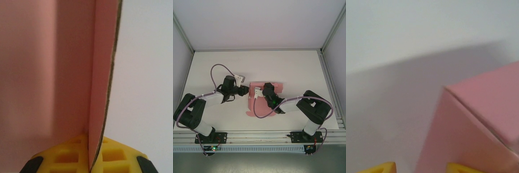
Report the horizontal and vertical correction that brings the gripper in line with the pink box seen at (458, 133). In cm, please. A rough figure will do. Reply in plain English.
The move is 2 centimeters to the right and 2 centimeters up.
